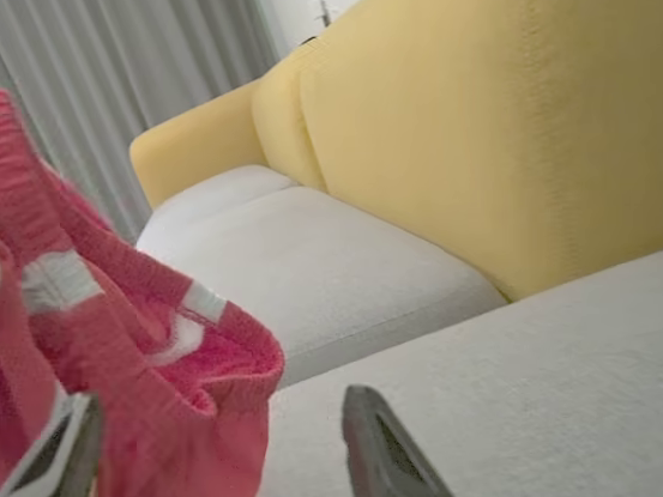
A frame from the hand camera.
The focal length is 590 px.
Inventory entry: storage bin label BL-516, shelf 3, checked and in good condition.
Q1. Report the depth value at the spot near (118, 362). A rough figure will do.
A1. about 18 centimetres

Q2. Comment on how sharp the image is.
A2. Somewhat soft and blurry

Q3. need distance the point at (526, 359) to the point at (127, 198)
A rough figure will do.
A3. about 349 centimetres

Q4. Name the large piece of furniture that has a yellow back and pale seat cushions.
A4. A sofa

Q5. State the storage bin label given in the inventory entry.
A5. The storage bin label is BL-516.

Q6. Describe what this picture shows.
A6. A gripper is near a pinkish-red cloth with white patches, in front of a yellow sofa with light grey seat cushions and a grey curtain behind it.

